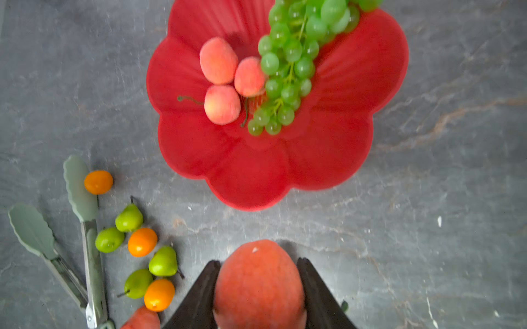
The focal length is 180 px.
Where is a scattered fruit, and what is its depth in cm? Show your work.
Pixel: (141, 242)
Edges: (136, 230), (148, 253)
Span in the image = sqrt((148 - 136)^2 + (253 - 230)^2) = 26 px
True span: about 3.2 cm
Distance = focal length * true span / span in the image = 180 * 3.2 / 26 = 22.2 cm
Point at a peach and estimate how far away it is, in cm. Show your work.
Pixel: (218, 58)
Edges: (202, 70), (235, 53)
Span in the image = sqrt((235 - 202)^2 + (70 - 53)^2) = 37 px
True span: about 4.0 cm
Distance = focal length * true span / span in the image = 180 * 4.0 / 37 = 19.5 cm
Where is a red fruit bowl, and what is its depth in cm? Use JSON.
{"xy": [249, 168], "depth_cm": 20.7}
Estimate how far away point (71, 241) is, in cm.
29.9
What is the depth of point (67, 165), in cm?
26.6
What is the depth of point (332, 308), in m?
0.063
